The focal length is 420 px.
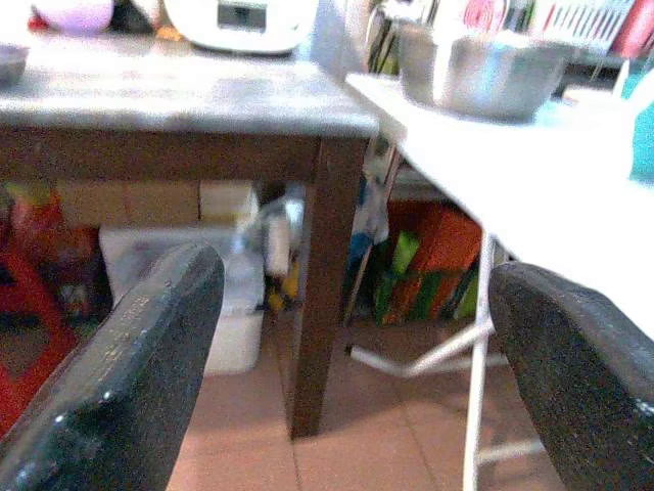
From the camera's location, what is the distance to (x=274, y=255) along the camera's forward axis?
102.4cm

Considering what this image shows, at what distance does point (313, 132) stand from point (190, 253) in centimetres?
43.6

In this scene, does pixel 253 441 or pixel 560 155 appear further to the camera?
pixel 253 441

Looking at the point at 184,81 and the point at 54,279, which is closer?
the point at 184,81

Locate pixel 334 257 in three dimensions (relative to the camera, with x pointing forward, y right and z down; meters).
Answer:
(0.647, 0.011, 0.018)

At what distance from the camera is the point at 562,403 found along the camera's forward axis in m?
0.07

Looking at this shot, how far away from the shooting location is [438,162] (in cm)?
49.1

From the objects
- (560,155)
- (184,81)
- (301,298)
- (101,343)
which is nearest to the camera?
(101,343)

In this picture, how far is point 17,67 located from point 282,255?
25.91 inches

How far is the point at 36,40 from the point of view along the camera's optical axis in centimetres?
72.8

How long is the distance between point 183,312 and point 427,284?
3.662ft

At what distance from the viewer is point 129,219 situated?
1008 millimetres

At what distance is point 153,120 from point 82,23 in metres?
0.54

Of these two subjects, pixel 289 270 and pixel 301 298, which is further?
pixel 289 270

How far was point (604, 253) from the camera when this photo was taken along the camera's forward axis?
29.2 centimetres

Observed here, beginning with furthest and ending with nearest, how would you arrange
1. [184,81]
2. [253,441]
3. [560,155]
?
1. [253,441]
2. [184,81]
3. [560,155]

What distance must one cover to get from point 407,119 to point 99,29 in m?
0.68

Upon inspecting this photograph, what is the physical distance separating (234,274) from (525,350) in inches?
35.17

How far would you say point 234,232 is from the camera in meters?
1.06

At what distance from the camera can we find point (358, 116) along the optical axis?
20.57 inches

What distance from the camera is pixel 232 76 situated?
24.76 inches

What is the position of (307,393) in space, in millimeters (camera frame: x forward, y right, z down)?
(834, -42, 296)

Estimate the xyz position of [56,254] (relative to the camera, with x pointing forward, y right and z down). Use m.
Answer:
(1.035, -0.677, 0.021)
